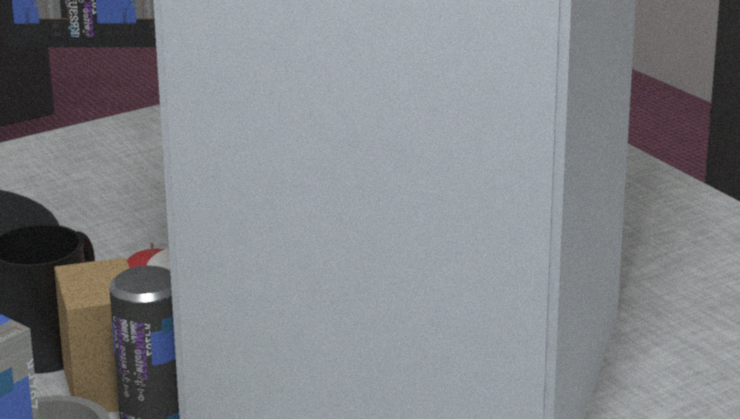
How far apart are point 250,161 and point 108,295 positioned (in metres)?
0.230

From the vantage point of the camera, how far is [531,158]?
118.9 centimetres

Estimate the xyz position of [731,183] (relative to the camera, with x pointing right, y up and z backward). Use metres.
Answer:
(0.458, 0.033, -2.331)

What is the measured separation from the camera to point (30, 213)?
5.531ft

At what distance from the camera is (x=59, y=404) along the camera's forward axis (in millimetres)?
1420

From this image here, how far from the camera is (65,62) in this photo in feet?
14.819

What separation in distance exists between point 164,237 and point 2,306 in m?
0.262

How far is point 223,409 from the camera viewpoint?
4.408 ft

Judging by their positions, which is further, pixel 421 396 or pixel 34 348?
pixel 34 348

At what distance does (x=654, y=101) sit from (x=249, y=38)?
3.146 metres

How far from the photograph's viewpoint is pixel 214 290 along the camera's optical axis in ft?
4.269

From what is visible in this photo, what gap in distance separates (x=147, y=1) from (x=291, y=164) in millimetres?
648

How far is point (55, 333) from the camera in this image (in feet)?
4.884

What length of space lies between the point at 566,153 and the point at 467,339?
155mm

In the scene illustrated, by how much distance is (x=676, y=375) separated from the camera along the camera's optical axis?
58.67 inches

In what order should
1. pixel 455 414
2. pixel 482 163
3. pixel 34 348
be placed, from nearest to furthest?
pixel 482 163, pixel 455 414, pixel 34 348

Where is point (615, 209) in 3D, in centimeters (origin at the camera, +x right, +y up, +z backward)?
(19.7, 0.0, -147.9)

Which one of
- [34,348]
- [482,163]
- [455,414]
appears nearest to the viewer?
[482,163]

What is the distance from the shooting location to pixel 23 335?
1.250 metres

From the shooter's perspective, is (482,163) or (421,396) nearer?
(482,163)

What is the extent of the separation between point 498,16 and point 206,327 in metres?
0.329

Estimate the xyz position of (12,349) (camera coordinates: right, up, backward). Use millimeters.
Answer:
(-242, -95, -1246)
